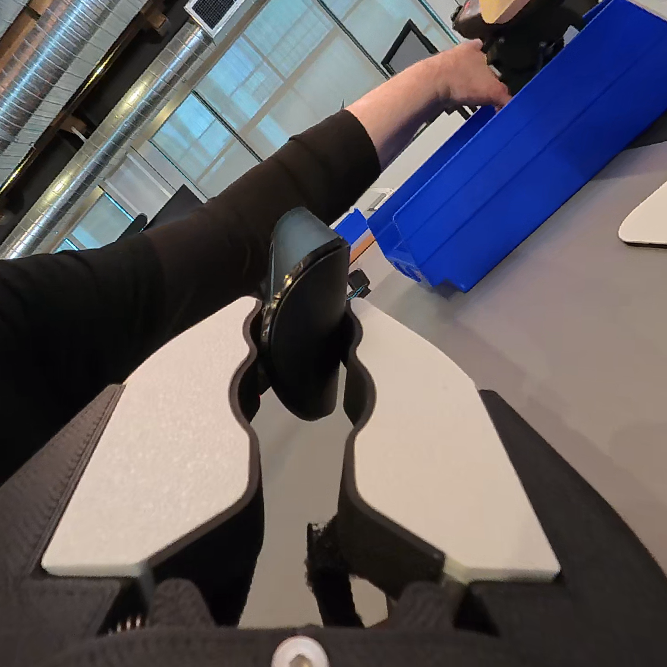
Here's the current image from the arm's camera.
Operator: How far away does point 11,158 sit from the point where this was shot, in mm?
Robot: roughly 3228 mm
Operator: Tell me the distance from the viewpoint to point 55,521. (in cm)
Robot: roughly 6.5 cm
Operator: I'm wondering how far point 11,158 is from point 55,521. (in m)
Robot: roughly 4.073 m
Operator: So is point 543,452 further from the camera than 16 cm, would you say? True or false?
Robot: false
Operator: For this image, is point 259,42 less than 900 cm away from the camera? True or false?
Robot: true
